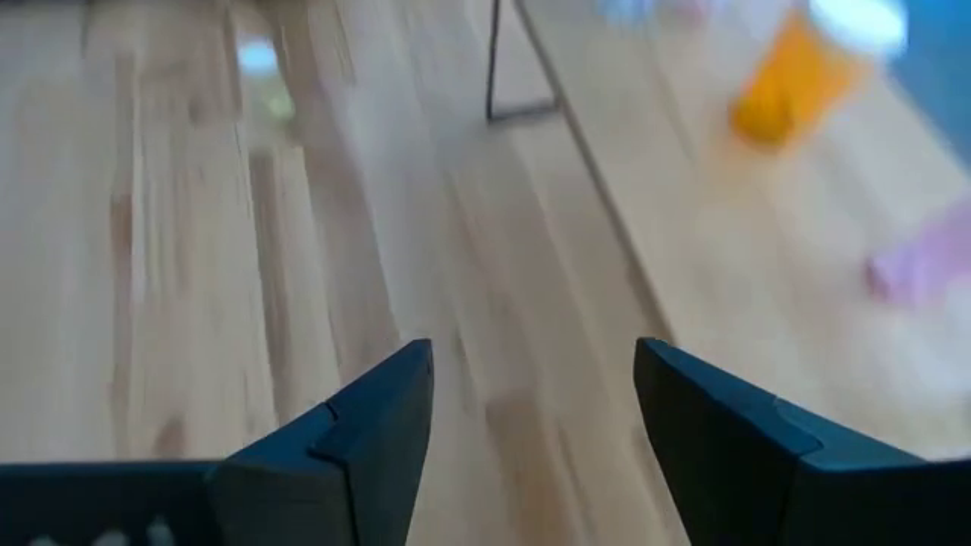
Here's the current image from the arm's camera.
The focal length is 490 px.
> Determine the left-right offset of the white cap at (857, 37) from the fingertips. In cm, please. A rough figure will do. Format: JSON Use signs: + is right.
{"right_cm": 13}
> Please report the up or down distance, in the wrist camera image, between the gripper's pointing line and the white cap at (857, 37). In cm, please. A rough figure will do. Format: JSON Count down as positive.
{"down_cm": -8}
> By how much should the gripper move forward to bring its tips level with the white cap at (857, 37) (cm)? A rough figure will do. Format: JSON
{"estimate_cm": 12}
